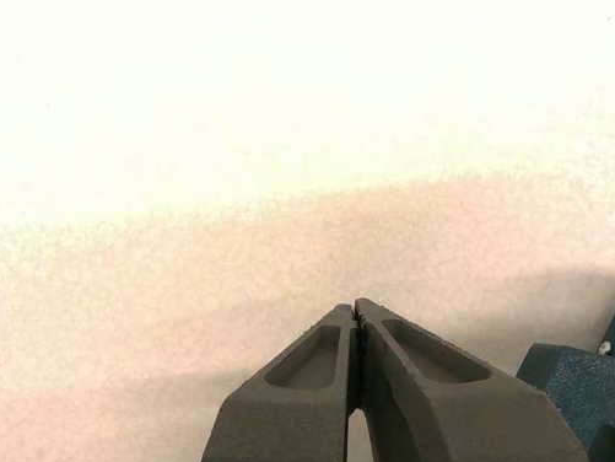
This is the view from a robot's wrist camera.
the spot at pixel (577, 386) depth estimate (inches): 4.4
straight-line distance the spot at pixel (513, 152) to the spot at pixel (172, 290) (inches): 5.7
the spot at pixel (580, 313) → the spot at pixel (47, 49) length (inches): 9.5
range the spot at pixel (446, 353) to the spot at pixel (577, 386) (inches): 1.4
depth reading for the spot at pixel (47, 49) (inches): 9.0
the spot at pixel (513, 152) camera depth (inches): 8.2
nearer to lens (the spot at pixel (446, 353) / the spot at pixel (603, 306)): spot at pixel (446, 353)
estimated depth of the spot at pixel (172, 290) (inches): 8.2
